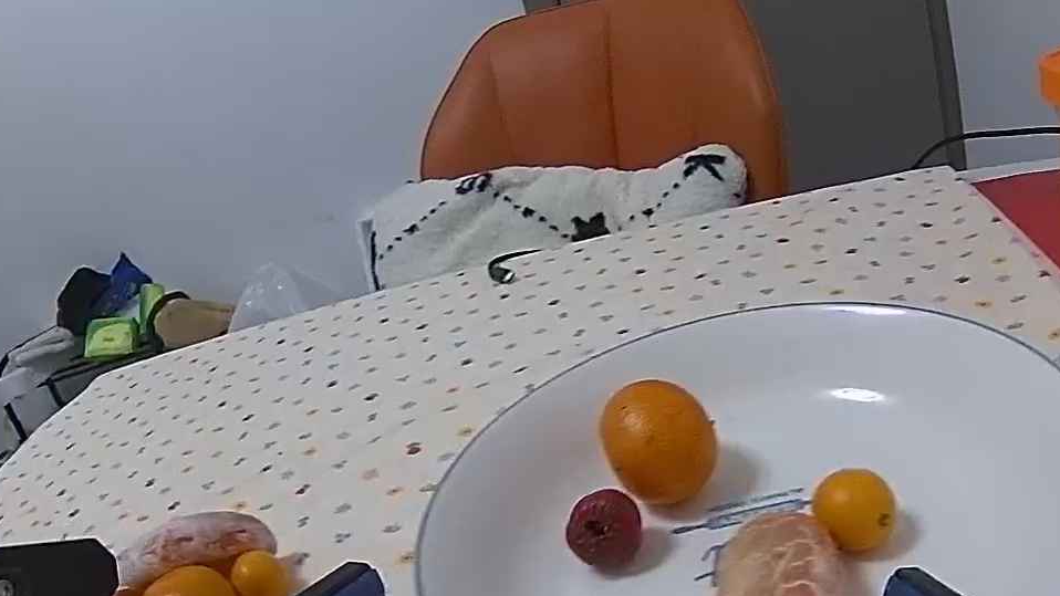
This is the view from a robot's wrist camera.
Scanning the image from right to left, is the kumquat passed before the red fruit at [603, 526]?
yes

If a robot asked for the rightmost of the red fruit at [603, 526] and the kumquat picked the red fruit at [603, 526], did it make a mistake?
yes

Suppose you trimmed away the right half of the picture. Would most of the white plate at [972, 375] remain?
no

